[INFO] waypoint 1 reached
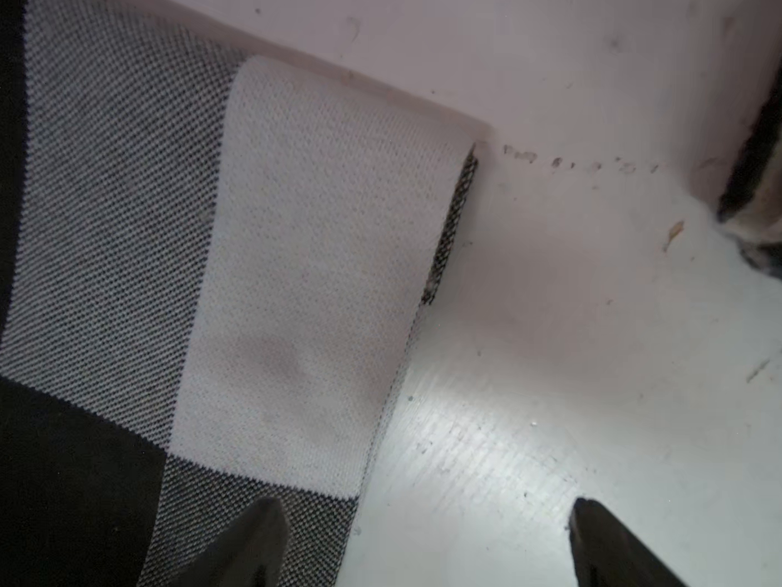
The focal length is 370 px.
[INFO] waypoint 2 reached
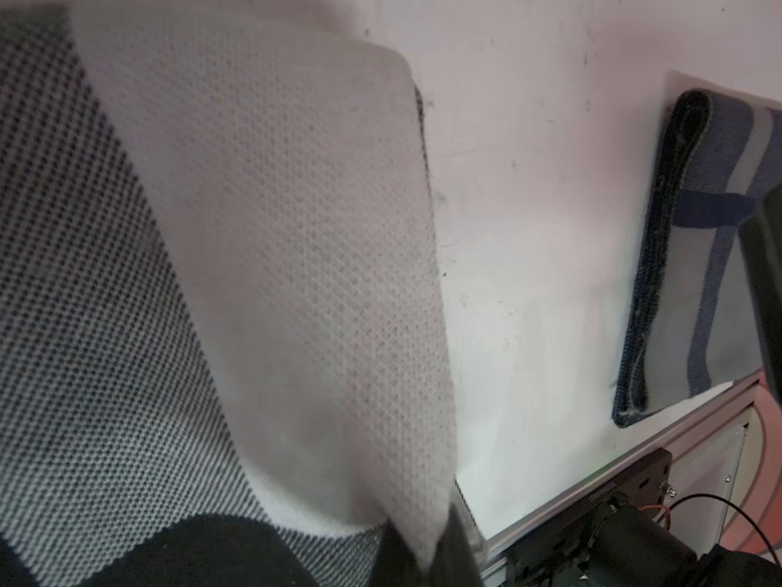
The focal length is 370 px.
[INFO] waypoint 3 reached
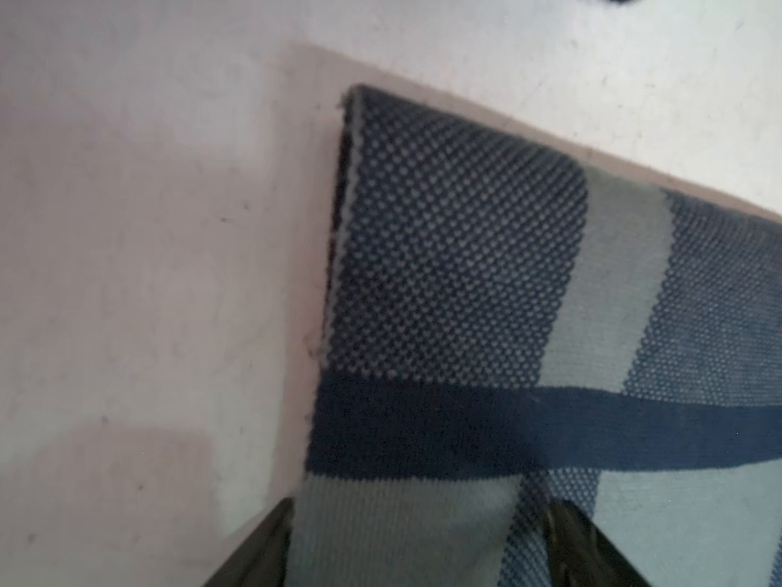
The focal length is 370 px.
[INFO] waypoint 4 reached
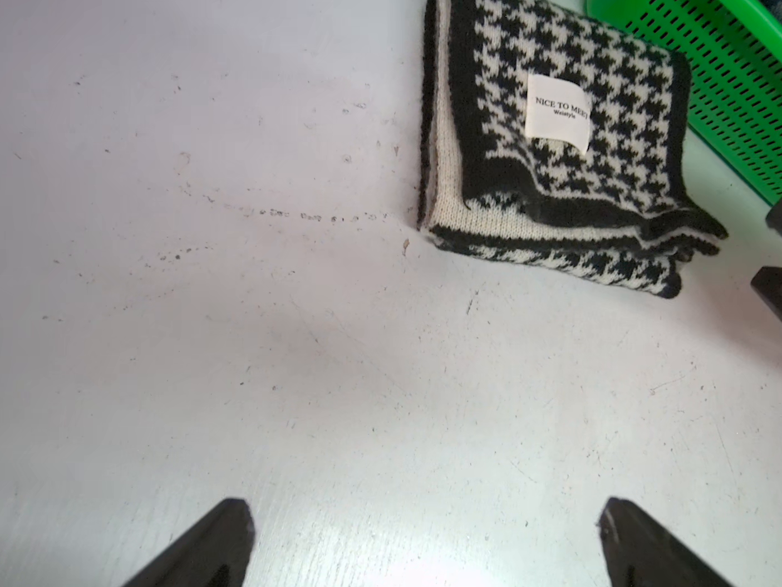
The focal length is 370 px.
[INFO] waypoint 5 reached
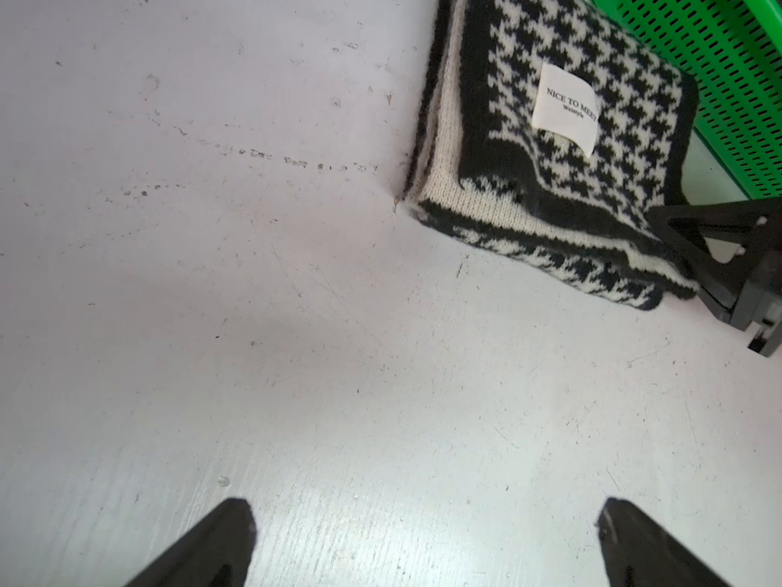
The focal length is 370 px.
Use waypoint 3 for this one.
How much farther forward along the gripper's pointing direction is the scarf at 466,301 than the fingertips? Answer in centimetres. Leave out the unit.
1
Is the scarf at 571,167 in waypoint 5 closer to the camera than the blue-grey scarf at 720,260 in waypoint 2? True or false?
True.
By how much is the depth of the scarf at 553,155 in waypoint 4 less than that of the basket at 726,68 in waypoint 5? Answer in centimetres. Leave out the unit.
7
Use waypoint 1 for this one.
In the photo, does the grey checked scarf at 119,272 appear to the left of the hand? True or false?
True.
